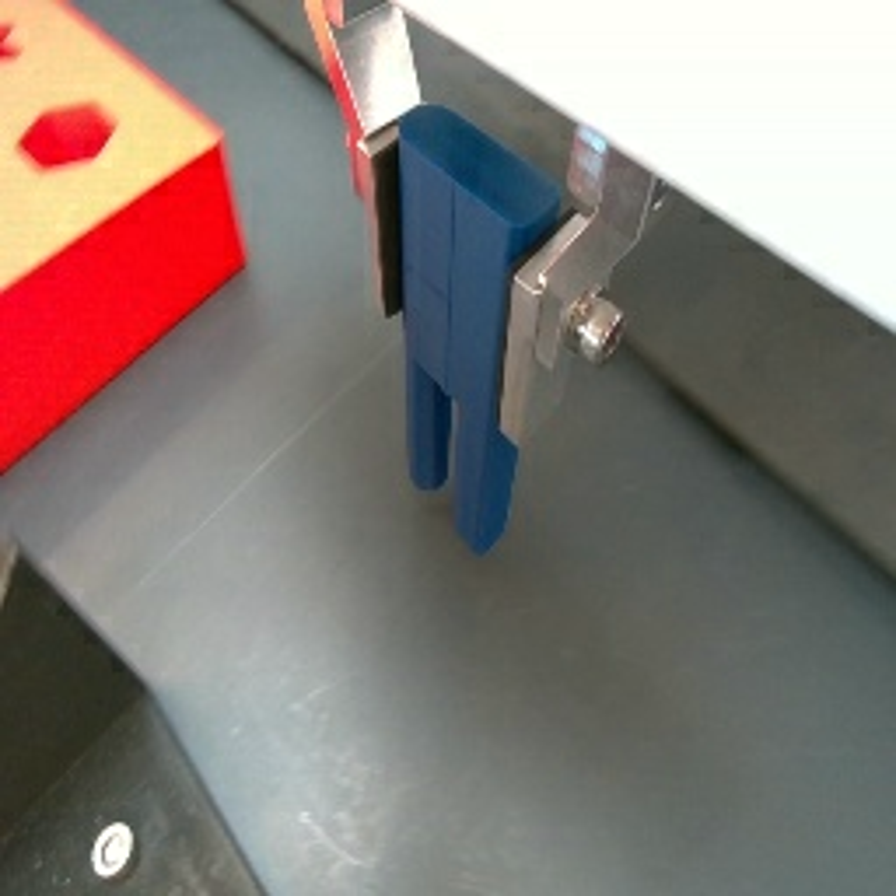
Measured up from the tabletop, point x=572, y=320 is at 10.4cm.
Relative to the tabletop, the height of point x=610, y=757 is 0.0cm.
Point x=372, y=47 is 12.0cm above the tabletop.
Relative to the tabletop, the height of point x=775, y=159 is 14.8cm.
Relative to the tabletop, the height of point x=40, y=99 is 5.0cm.
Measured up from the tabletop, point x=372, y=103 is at 11.3cm.
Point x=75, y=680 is 3.5cm above the tabletop.
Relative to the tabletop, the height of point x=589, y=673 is 0.0cm.
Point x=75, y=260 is 4.4cm above the tabletop.
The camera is 18.1cm above the tabletop.
